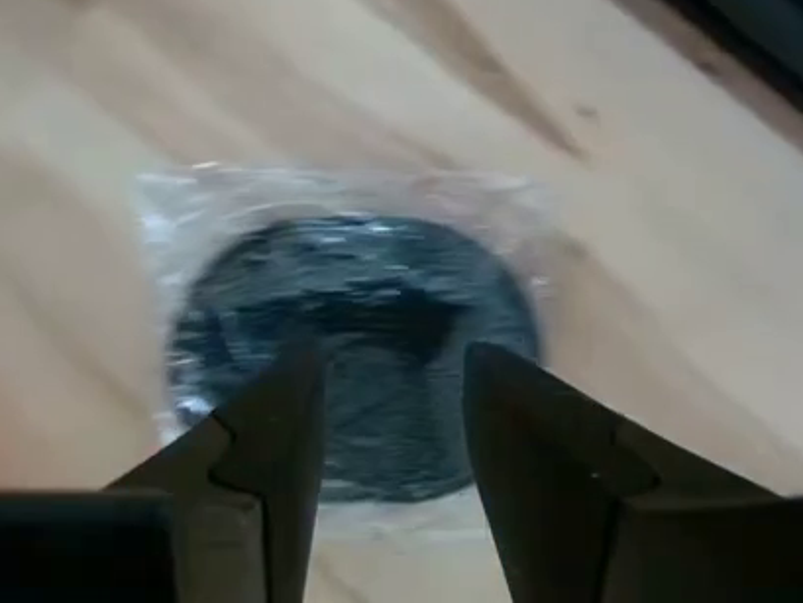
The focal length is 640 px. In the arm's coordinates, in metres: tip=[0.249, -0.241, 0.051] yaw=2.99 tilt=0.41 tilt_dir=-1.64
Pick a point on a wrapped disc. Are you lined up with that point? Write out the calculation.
Wrapped disc: pixel (354, 352)
Where the gripper would land: (382, 334)
Gap right in the image ≈ -0.007 m
Gap up in the image ≈ -0.005 m
Image right, in the arm's axes = (cos(yaw), sin(yaw)) = (cos(2.99), sin(2.99)) = (-0.989, 0.151)
Image up, in the arm's axes = (-sin(yaw), cos(yaw)) = (-0.151, -0.989)
Move = gap right × image right + gap up × image up = -0.007 × (-0.989, 0.151) + (-0.005) × (-0.151, -0.989) = (0.008, 0.004) m
Goal = tip + move = (0.249, -0.241) + (0.008, 0.004) = (0.257, -0.237) m
Distance to move = √(0.008² + 0.004²) = 0.009 m
Lined up (within 0.02 m)? 0.009 < 0.02, so yes
